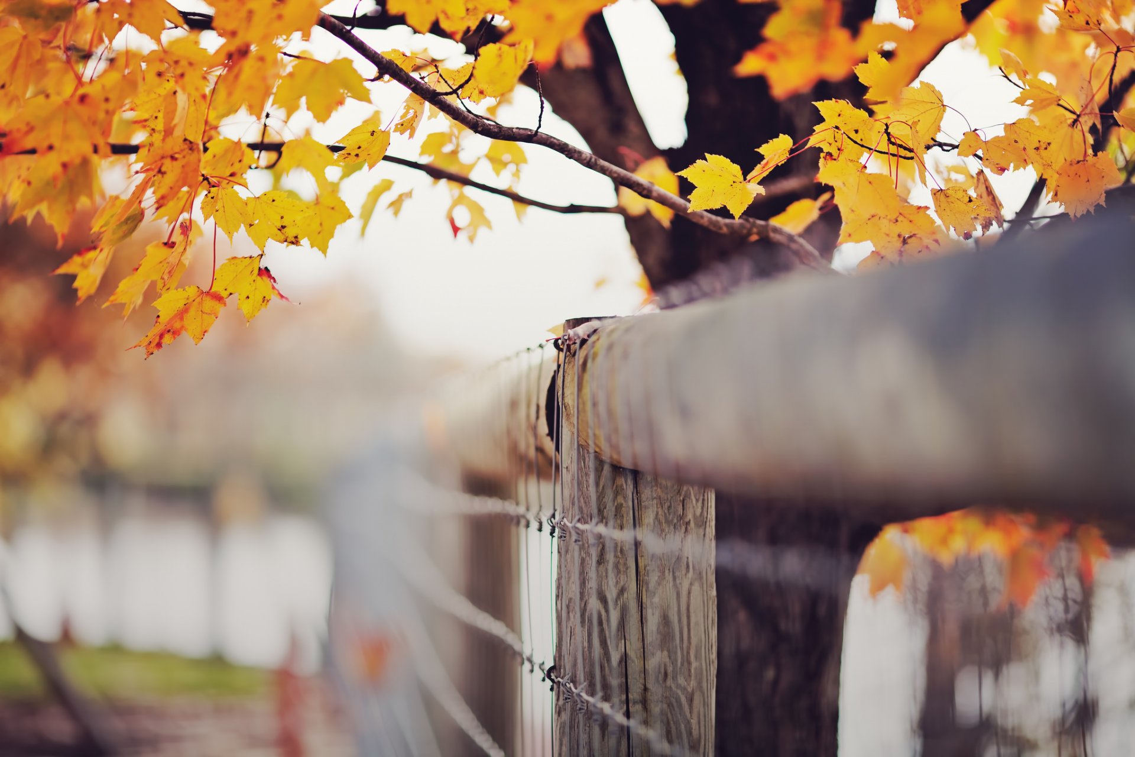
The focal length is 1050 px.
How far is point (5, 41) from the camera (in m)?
0.746
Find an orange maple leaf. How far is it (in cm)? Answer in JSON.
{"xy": [182, 317], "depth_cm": 80.7}
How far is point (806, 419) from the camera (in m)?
0.453
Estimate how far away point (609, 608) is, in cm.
69.8
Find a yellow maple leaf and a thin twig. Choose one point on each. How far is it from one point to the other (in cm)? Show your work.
Yellow maple leaf: at (887, 219), depth ~ 82.0 cm
Thin twig: at (427, 169), depth ~ 86.1 cm
Gap across the image ~ 36.8 cm
Depth gap = 86.1 - 82.0 = 4.1 cm
Straight-line distance = sqrt(gap across the image**2 + depth gap**2) = sqrt(36.8**2 + 4.1**2) = 37.0 cm
